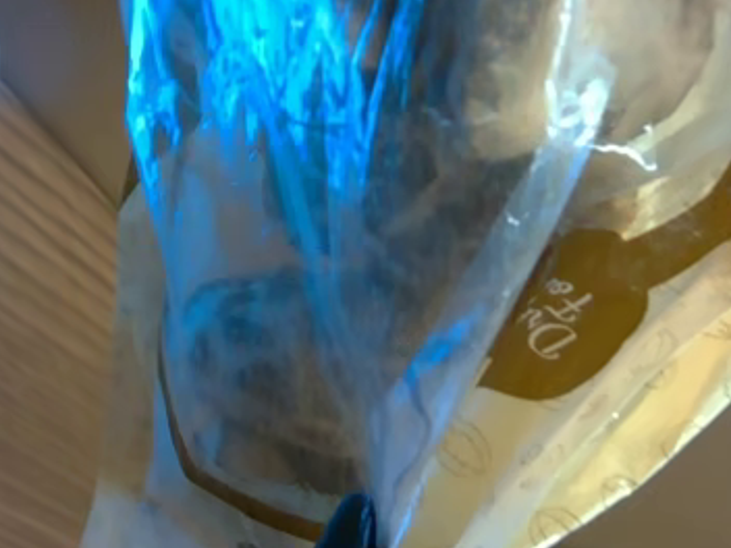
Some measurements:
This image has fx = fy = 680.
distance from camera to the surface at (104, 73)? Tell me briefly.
10.2 inches, roughly.
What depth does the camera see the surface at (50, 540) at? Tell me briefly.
It's roughly 10.9 inches from the lens.
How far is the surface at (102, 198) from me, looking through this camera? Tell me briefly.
Looks like 12.0 inches.
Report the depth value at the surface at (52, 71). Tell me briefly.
Roughly 10.2 inches from the viewpoint.
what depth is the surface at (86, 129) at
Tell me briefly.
11.2 inches or so.
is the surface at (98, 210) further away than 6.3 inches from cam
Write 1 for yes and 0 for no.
1
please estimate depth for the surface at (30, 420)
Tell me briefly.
Looks like 10.6 inches.
